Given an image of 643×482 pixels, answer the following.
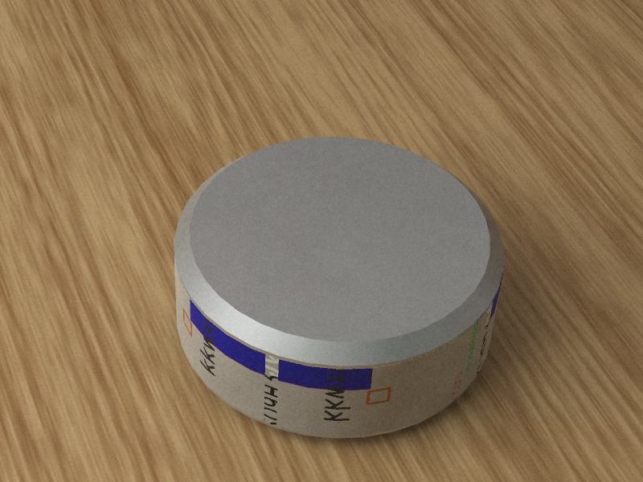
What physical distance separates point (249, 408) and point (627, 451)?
0.10m

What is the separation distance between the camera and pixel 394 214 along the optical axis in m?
0.36

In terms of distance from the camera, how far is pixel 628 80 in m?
0.47

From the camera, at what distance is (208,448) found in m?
0.35

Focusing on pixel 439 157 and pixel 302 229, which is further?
pixel 439 157

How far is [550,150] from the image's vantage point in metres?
0.44

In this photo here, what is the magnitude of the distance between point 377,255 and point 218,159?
0.314ft

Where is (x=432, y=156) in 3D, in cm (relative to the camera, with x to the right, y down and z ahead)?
(3.5, -2.6, 43.5)

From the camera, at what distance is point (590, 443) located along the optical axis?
35.4 cm

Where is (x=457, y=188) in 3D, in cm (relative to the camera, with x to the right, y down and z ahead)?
(3.6, -1.4, 37.0)

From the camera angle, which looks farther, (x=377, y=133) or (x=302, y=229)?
(x=377, y=133)

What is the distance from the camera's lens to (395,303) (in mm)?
338

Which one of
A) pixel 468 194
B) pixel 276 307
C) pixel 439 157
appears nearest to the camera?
pixel 276 307

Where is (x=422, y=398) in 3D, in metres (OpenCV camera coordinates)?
(0.025, 0.039, 0.344)

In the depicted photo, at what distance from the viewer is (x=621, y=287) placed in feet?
1.30

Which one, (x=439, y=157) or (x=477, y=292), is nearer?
(x=477, y=292)

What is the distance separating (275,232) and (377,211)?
0.092 ft

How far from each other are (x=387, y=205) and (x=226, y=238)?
0.144 feet

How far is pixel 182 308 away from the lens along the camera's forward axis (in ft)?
1.16

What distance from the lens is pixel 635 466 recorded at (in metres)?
0.35

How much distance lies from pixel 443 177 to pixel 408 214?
0.061 feet

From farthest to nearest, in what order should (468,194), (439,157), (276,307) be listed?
(439,157) → (468,194) → (276,307)
